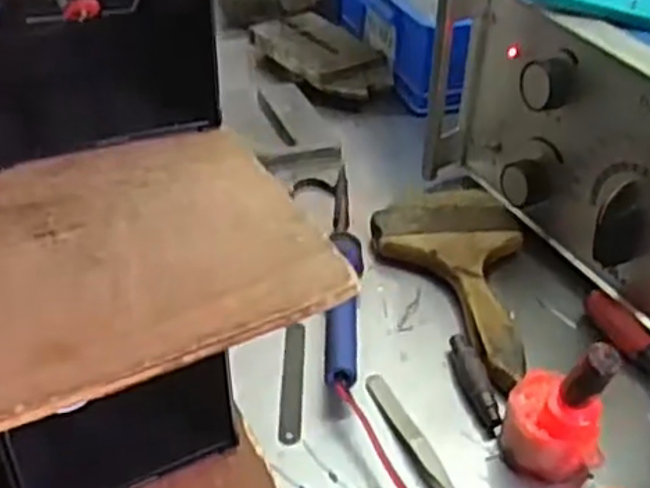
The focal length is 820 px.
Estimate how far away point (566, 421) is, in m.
0.386
